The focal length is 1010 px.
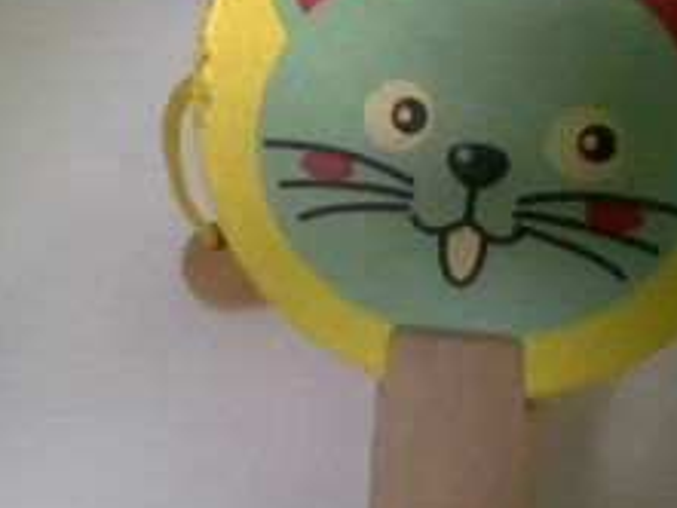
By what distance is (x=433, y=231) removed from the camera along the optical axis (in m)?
0.08

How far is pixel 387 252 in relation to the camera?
0.08 metres

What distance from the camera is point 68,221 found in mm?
153

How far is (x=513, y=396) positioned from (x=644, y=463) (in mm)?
54

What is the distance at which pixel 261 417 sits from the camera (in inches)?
5.35

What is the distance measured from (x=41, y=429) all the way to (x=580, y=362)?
8.3 cm

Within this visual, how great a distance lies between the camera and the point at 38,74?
6.55 inches

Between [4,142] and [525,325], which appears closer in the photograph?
[525,325]

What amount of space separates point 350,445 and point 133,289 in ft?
0.13

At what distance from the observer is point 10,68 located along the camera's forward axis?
0.550ft

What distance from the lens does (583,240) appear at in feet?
0.27

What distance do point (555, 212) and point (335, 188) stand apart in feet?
0.06

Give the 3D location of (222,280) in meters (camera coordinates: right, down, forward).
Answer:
(-0.017, 0.004, 0.145)

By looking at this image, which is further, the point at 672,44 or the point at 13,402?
the point at 13,402

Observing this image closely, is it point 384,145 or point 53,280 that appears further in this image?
point 53,280

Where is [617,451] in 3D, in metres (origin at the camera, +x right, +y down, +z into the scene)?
(0.037, 0.026, 0.130)

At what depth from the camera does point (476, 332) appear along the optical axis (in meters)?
0.09

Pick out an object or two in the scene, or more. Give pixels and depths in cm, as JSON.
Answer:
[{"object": "yellow rattle drum", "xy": [491, 93], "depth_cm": 8.0}]
